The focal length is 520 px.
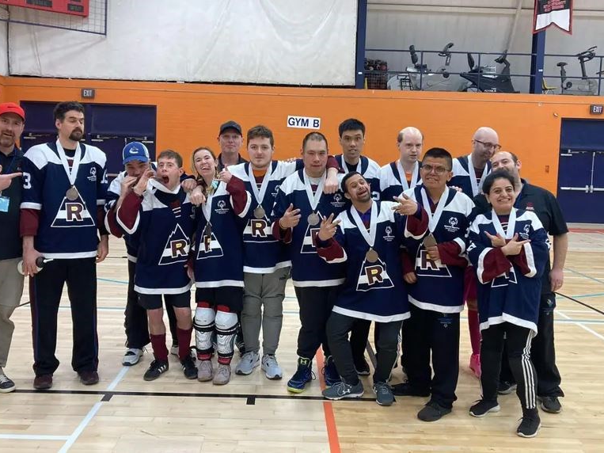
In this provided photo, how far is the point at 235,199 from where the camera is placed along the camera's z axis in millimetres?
3727

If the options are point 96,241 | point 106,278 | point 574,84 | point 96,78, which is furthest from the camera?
point 574,84

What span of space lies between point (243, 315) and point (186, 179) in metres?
1.13

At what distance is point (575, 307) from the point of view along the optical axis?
257 inches

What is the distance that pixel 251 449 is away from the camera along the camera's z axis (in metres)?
2.97

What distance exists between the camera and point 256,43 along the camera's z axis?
1323cm

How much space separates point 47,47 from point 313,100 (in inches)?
271

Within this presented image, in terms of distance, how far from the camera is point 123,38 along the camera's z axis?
13070 millimetres

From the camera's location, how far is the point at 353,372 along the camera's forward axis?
12.1ft

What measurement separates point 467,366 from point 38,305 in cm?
345

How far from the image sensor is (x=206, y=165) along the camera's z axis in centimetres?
377

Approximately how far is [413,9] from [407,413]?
48.2ft

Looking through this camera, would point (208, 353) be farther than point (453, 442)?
Yes

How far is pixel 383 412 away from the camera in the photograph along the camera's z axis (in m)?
3.48

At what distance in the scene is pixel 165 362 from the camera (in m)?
4.06

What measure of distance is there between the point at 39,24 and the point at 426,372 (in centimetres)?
1324

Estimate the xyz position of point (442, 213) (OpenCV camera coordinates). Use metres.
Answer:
(0.94, -0.09, 3.50)

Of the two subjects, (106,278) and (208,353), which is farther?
(106,278)

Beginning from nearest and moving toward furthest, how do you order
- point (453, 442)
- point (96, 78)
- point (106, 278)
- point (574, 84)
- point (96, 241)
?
point (453, 442) → point (96, 241) → point (106, 278) → point (96, 78) → point (574, 84)

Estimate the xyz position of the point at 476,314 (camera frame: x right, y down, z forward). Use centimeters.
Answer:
(140, 71, 422)

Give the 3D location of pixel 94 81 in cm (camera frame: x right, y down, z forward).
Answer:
(-530, -369, 1314)

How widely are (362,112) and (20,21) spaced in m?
8.83

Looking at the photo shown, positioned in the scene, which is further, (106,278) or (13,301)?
(106,278)
